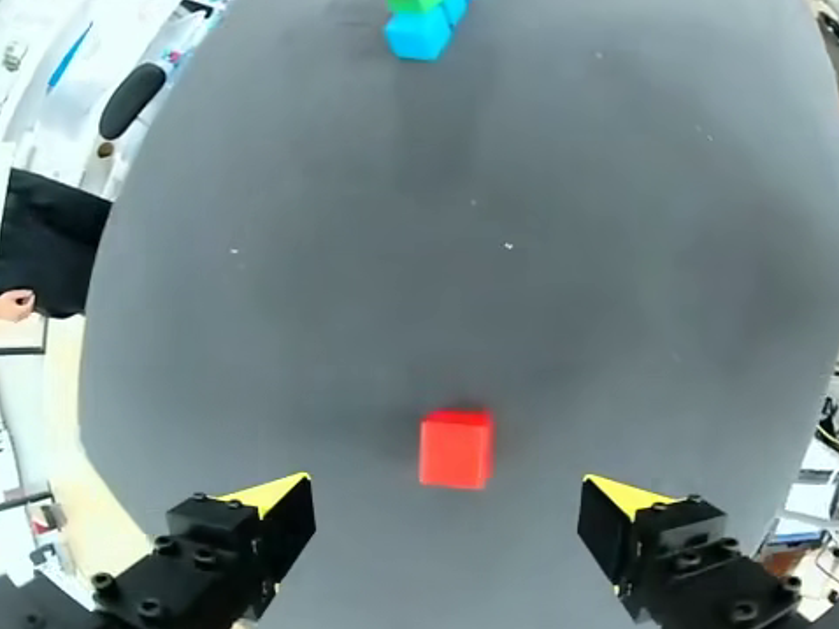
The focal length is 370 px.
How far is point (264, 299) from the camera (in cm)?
22.1
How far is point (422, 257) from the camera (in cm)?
19.7
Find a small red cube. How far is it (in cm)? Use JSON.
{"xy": [455, 438], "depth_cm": 16.3}
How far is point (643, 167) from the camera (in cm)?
16.9
